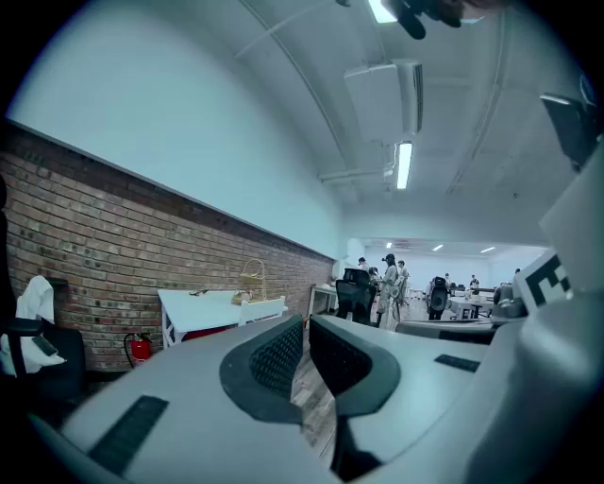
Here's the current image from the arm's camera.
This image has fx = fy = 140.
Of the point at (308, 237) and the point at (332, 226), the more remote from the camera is the point at (332, 226).
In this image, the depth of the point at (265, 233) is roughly 1.65 metres.
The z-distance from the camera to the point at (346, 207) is 3.93 metres.
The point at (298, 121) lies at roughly 1.76 metres from the camera.
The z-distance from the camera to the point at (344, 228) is 3.85 metres.
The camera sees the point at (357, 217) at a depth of 3.73 metres.
